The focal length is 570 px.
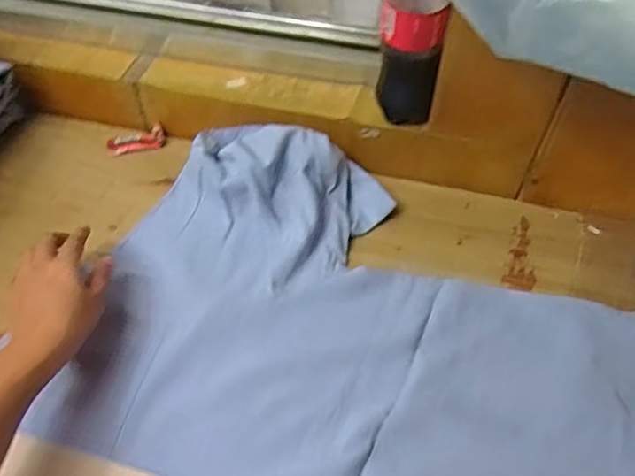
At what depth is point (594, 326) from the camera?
0.491m

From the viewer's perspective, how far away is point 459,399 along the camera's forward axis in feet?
1.486

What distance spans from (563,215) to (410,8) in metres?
0.258

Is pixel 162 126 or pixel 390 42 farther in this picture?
pixel 162 126

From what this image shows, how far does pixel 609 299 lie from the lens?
20.08 inches

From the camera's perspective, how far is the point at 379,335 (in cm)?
49.0

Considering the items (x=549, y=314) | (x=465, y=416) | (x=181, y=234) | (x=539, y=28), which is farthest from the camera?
(x=181, y=234)

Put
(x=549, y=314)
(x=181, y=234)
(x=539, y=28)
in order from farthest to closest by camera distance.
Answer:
1. (x=181, y=234)
2. (x=549, y=314)
3. (x=539, y=28)

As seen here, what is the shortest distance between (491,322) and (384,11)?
27.6 centimetres

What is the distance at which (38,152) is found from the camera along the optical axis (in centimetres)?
62.2

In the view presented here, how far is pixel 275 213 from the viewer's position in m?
0.549

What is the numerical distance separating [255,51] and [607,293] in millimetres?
412

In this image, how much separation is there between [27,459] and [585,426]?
422mm

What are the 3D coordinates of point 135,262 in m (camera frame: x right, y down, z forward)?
(-0.171, 0.023, 0.539)

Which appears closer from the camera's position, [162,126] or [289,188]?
[289,188]

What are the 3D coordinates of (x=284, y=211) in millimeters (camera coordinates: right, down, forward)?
(-31, -25, 545)

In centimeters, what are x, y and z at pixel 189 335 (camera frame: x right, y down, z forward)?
(-10.9, 8.3, 48.6)

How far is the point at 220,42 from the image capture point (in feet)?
1.936

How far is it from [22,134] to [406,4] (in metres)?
0.442

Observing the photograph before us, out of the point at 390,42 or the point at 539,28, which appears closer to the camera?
the point at 539,28

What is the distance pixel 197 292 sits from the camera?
513 mm

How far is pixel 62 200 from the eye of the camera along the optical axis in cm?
57.7

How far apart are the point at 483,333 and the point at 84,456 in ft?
1.087
